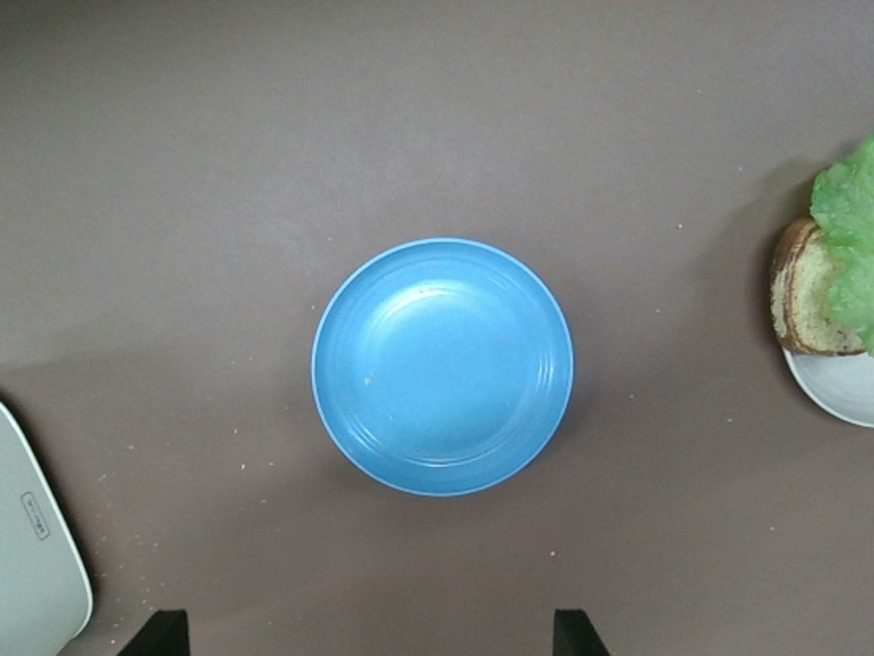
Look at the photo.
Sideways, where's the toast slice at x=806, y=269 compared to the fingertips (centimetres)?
Right 28.9 centimetres
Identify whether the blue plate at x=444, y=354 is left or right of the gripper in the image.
Right
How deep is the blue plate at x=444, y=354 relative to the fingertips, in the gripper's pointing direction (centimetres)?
About 32.2 centimetres
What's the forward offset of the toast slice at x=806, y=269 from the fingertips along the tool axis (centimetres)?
About 28.2 centimetres
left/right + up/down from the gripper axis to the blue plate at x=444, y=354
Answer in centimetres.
Right 3.5 centimetres; up 6.1 centimetres
